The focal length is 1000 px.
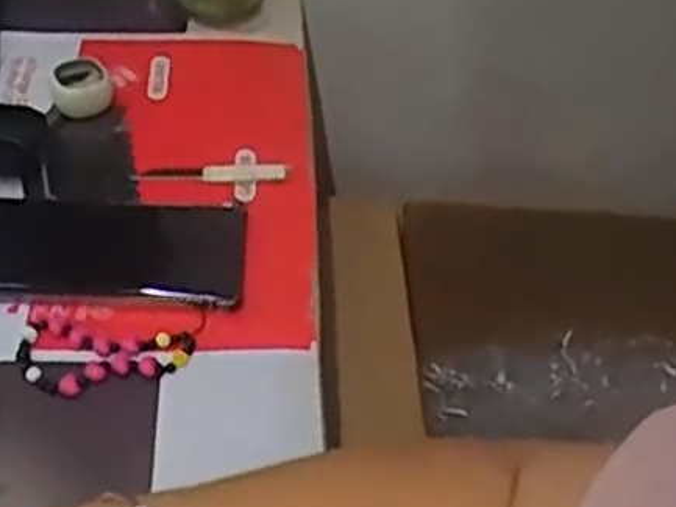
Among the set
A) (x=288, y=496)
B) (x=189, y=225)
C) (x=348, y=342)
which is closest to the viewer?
(x=288, y=496)

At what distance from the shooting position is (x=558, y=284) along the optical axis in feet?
2.88

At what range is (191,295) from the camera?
1.883 ft

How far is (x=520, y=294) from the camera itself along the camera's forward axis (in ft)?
2.91

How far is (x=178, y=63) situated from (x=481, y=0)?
0.702 feet

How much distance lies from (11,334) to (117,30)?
29.5 centimetres

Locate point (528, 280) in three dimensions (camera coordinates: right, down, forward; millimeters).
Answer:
(166, 23, 873)

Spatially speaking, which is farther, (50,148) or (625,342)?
(625,342)

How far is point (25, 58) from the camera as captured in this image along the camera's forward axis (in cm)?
70.5

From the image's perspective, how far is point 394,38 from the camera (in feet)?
2.58

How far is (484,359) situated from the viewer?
0.95 meters

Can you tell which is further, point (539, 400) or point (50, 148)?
point (539, 400)

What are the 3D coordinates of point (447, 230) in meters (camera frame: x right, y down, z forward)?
(0.090, -0.019, 0.824)

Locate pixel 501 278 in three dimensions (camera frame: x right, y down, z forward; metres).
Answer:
(0.143, 0.022, 0.872)

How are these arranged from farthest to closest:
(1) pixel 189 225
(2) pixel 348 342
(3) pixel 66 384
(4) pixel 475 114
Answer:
(4) pixel 475 114
(2) pixel 348 342
(1) pixel 189 225
(3) pixel 66 384

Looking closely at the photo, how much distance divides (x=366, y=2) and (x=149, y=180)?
0.755 ft

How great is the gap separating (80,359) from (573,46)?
0.46 meters

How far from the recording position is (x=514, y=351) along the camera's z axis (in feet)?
3.10

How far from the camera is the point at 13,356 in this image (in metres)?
0.53

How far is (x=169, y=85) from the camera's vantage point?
0.69m

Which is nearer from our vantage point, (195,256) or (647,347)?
(195,256)

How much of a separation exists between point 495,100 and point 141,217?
0.37 meters

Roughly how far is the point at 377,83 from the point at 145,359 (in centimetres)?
41.4
